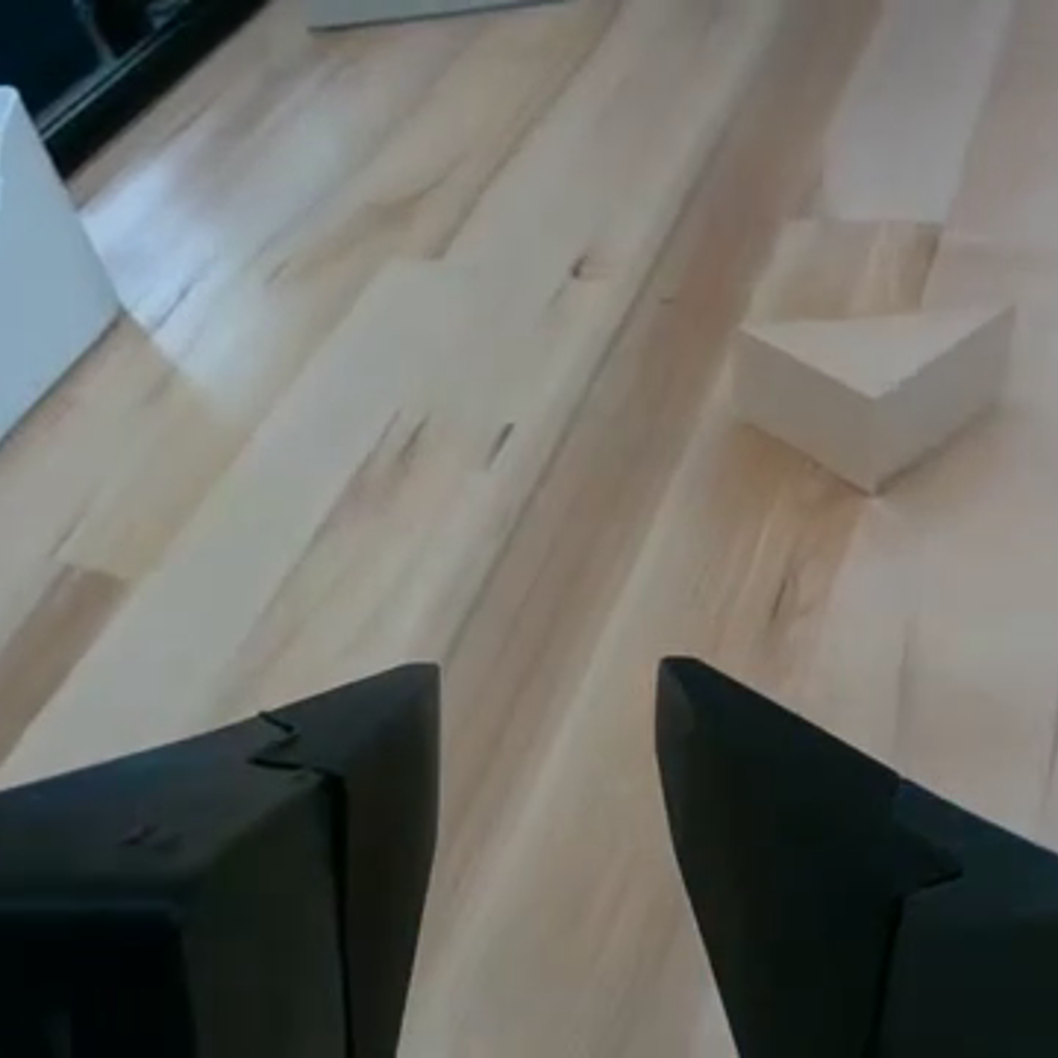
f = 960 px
Does a 7.2 centimeters opening suffice to grasp the small pale wood block located at column 862, row 386 across its width?
Yes
